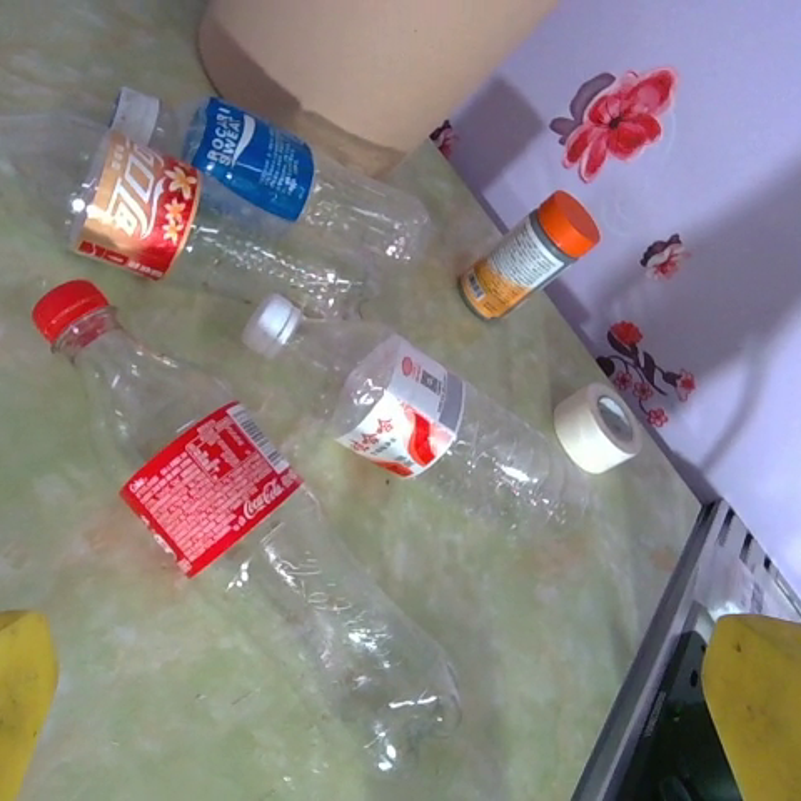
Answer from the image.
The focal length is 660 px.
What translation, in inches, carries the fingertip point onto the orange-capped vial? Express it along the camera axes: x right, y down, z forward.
(5.4, -6.1, 15.4)

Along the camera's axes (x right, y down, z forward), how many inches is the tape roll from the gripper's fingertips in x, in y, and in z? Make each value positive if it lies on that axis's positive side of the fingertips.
(6.9, -0.3, 16.2)

